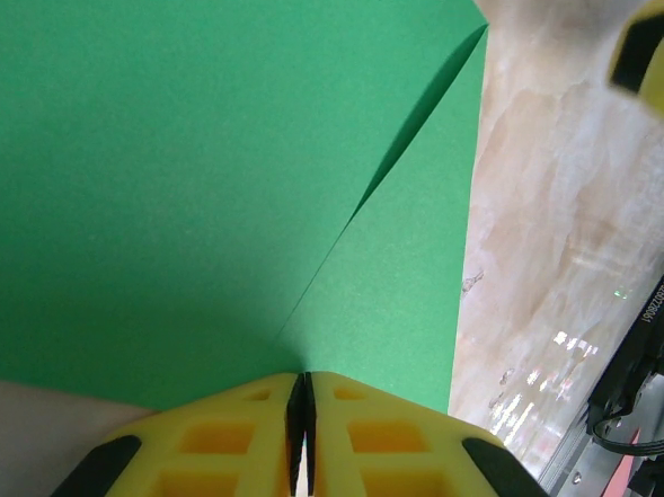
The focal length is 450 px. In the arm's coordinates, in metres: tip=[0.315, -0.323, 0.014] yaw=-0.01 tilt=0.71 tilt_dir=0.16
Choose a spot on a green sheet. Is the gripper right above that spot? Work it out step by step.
Green sheet: pixel (171, 130)
Spot straight below the gripper: (296, 389)
Offset right in the picture: about -0.024 m
Offset up in the picture: about 0.057 m
Picture right, in the arm's axes = (cos(yaw), sin(yaw)) = (cos(-0.01), sin(-0.01)) = (1.000, -0.010)
Picture up, in the arm's axes = (-sin(yaw), cos(yaw)) = (0.010, 1.000)
Move = offset right * picture right + offset up * picture up = -0.024 * (1.000, -0.010) + 0.057 * (0.010, 1.000) = (-0.023, 0.057) m
New position = tip + move = (0.315, -0.323) + (-0.023, 0.057) = (0.292, -0.266) m
Length of the move = sqrt((-0.023)^2 + 0.057^2) = 0.061 m
Lined up (within 0.02 m)? 0.061 >= 0.02, so no
